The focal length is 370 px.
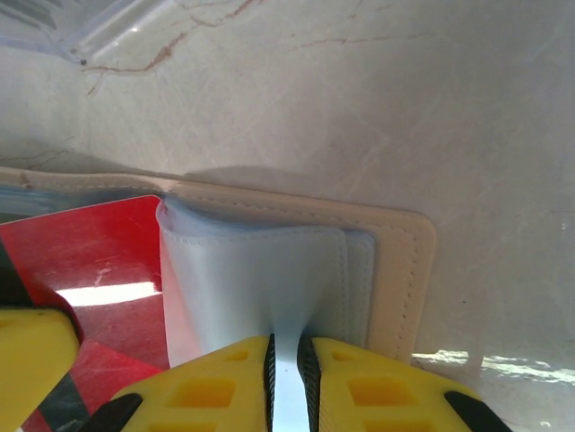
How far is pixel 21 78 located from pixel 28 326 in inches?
2.51

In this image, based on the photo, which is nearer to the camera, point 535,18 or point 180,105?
point 535,18

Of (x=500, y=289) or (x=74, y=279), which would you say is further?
(x=74, y=279)

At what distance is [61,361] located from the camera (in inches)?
3.90

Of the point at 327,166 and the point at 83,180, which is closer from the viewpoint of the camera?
the point at 327,166

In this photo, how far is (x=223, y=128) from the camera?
0.078 m

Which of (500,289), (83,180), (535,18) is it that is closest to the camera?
(535,18)

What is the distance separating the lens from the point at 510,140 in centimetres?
6.1

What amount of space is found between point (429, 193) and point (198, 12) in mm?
56

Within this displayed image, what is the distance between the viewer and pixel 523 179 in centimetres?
6.3

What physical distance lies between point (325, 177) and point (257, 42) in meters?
0.029

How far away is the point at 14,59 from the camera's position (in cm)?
8.8

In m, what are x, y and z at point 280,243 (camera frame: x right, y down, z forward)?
(-0.002, 0.006, 0.083)

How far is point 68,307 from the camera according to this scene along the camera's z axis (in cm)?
11.2

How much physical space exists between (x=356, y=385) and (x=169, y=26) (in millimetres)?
79

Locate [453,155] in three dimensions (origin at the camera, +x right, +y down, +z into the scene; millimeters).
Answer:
(30, -11, 65)

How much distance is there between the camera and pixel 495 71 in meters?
0.057

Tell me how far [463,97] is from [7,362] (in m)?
0.111

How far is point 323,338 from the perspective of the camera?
8.4 cm

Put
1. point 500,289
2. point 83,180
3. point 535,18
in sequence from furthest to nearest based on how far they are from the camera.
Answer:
1. point 83,180
2. point 500,289
3. point 535,18

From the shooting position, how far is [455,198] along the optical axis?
0.223 ft

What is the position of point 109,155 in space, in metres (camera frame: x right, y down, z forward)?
(-0.045, -0.015, 0.092)

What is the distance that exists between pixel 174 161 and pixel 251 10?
0.037 meters
